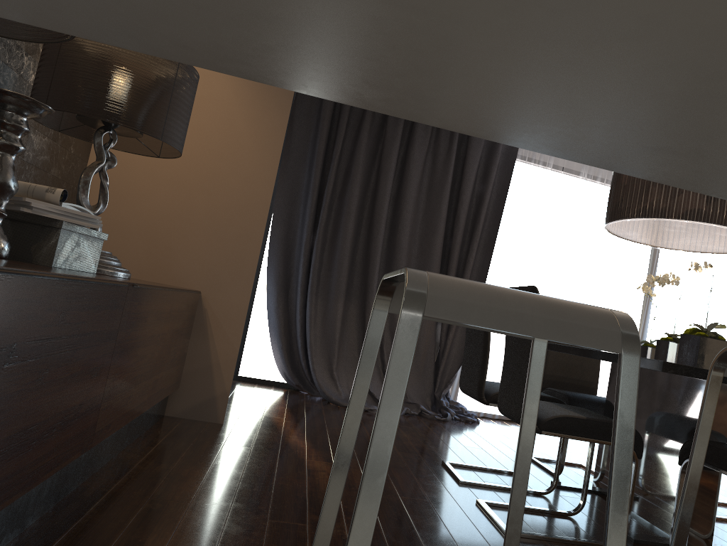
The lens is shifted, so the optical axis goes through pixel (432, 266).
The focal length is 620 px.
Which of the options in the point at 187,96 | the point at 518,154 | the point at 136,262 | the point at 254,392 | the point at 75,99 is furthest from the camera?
the point at 518,154

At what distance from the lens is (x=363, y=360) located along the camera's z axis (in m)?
1.14

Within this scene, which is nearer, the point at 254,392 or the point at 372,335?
the point at 372,335

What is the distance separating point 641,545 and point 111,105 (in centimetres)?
274

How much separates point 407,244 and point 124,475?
11.1 feet

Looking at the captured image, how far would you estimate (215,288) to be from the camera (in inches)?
135

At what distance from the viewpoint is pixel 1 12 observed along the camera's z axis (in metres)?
0.65

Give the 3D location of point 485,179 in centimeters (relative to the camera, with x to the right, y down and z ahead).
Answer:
(49, -78, 562)

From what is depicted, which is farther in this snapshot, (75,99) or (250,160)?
(250,160)

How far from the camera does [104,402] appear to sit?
6.57 feet

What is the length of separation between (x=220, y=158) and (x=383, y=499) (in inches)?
81.1

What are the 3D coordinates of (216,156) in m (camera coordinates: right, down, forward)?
(-1.20, -0.62, 3.48)

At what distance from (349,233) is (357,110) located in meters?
1.08

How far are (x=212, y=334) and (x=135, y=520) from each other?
1637 mm

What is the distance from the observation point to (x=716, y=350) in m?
2.82

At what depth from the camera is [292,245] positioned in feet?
17.1

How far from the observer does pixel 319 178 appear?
17.0 feet

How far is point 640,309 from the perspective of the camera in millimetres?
6259

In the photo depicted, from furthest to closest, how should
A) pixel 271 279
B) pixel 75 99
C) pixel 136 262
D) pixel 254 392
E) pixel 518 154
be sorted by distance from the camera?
pixel 518 154, pixel 271 279, pixel 254 392, pixel 136 262, pixel 75 99

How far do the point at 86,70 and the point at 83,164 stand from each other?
1.09 m

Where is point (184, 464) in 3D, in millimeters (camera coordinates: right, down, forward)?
(-1001, 796, 2518)

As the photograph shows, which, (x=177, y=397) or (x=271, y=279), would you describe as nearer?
(x=177, y=397)

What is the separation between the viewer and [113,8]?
584 millimetres
